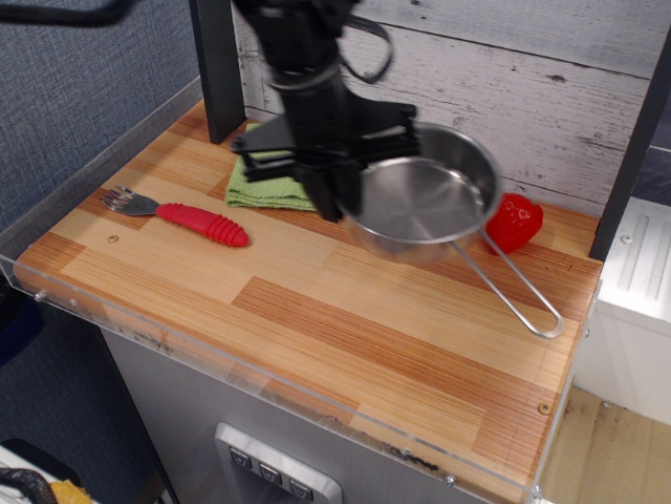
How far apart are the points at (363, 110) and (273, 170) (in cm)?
6.2
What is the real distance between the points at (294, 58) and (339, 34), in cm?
2.4
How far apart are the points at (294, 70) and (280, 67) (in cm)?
0.7
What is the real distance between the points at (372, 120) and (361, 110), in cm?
1.1
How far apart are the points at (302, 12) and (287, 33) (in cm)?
1.4
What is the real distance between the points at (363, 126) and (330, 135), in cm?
1.8
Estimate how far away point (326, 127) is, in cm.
33.3
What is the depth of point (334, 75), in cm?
31.9
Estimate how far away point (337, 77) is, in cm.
32.8
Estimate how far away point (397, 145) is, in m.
0.35
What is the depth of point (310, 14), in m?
0.28
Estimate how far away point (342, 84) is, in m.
0.35
